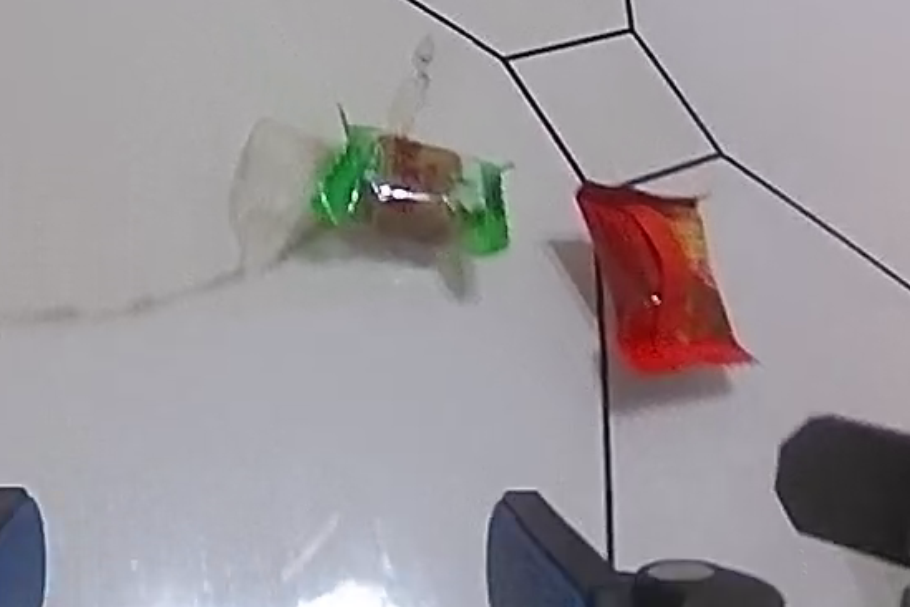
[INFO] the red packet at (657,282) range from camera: 0.257 metres.
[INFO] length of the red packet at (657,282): 0.041 metres.
